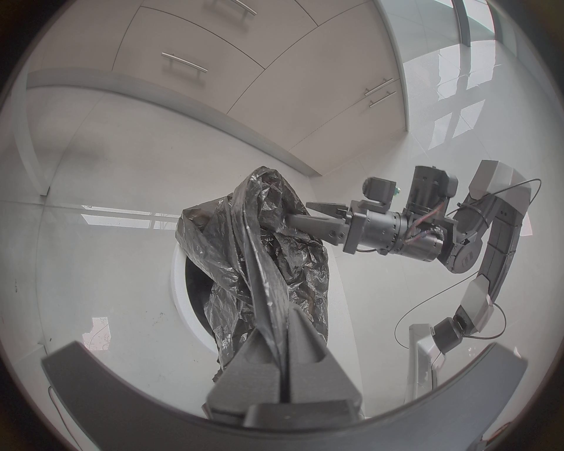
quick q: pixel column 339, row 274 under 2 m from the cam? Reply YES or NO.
YES
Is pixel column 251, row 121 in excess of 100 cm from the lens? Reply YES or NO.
NO
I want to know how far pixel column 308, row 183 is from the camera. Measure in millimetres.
1122 mm
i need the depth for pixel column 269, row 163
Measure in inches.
32.0 in
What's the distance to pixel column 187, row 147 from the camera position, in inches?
17.4 in
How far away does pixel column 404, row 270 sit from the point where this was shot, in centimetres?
68.2 cm
